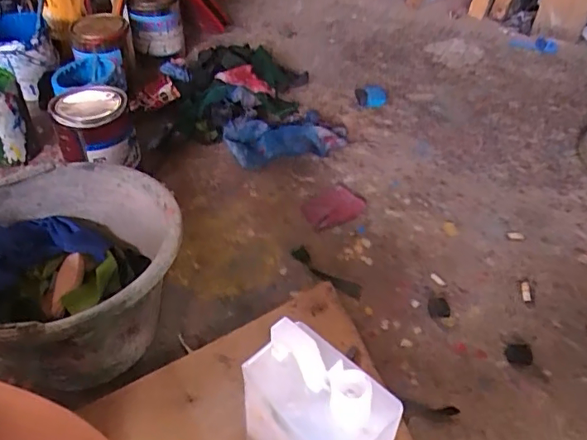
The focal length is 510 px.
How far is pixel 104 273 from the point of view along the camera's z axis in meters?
0.572

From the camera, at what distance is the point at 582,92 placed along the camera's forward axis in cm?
101.6

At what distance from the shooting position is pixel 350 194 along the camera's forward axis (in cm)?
76.5

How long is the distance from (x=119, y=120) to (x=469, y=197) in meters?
0.512

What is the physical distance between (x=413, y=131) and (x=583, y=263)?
0.330 metres

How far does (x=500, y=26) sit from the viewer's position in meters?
1.232

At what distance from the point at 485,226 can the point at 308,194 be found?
0.250m

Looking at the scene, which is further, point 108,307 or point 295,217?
point 295,217

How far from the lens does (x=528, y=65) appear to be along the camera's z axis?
110.0 centimetres

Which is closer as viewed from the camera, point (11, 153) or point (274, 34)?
point (11, 153)

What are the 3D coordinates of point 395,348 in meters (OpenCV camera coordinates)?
(0.114, 0.145, 0.589)

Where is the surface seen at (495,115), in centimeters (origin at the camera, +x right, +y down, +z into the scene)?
(36.1, -18.8, 93.5)

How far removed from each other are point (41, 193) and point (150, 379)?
0.816 feet

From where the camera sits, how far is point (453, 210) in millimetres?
753

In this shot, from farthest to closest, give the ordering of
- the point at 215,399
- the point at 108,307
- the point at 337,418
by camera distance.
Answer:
the point at 215,399, the point at 108,307, the point at 337,418

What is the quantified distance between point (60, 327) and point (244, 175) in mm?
413

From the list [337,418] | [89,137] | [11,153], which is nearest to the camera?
[337,418]

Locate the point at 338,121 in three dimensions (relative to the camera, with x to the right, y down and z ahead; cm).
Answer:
(7.8, -17.3, 90.3)

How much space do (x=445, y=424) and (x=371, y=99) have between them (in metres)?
0.618

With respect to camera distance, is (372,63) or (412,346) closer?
(412,346)

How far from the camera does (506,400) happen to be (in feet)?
1.763

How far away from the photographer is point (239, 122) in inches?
32.90

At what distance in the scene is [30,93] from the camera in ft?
3.077
